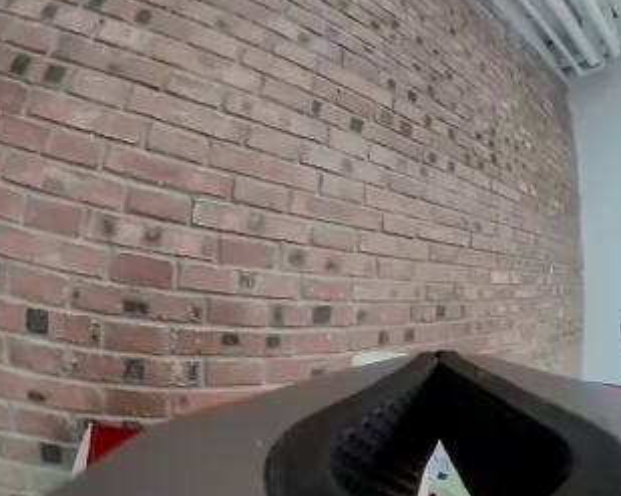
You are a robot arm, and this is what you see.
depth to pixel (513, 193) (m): 1.020
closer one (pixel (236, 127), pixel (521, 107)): pixel (236, 127)
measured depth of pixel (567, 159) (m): 1.309
